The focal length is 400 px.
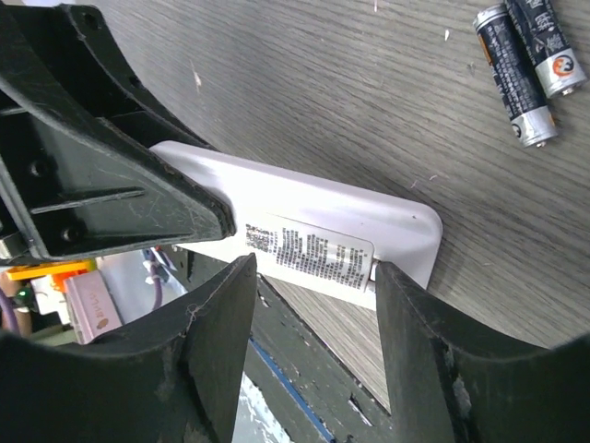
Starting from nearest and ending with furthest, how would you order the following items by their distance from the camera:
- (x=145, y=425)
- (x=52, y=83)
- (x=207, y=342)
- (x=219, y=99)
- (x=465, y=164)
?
(x=145, y=425) → (x=207, y=342) → (x=465, y=164) → (x=52, y=83) → (x=219, y=99)

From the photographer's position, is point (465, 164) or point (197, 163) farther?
point (197, 163)

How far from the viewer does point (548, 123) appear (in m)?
0.107

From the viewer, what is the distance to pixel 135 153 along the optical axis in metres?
0.161

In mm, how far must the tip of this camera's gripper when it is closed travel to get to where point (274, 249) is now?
21

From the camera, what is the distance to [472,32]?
0.125 meters

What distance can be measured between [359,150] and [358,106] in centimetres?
1.9

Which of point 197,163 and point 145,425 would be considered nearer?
point 145,425

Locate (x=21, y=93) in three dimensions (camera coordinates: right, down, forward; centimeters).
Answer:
(-9.8, -4.6, 14.9)

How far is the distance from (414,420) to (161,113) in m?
0.167

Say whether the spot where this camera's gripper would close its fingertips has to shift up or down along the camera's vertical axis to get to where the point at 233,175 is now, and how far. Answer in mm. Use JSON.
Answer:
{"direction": "up", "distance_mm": 36}

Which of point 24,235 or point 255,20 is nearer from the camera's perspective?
point 24,235

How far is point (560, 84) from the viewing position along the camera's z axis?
0.100 m

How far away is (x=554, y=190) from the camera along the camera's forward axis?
0.115 m

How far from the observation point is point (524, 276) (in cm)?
12.9

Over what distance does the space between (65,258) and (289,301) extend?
0.127 meters

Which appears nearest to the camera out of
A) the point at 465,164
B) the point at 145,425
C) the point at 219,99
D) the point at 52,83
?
the point at 145,425

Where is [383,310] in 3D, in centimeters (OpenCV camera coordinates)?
(2.8, 2.8, 12.5)

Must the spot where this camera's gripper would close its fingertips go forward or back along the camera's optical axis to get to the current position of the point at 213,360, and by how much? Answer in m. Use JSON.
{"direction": "back", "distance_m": 0.058}

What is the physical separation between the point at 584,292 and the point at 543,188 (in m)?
0.034

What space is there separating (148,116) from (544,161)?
0.163m

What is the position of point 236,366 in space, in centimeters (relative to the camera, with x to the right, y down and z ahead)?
(-1.7, 4.3, 11.8)

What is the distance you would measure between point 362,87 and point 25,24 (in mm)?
145

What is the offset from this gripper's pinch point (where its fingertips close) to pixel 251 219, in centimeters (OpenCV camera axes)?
(-2.5, -1.8, 1.3)

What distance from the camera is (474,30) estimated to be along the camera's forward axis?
0.407 ft

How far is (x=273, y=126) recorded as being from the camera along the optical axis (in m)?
0.225

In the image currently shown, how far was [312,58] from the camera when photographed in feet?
0.615
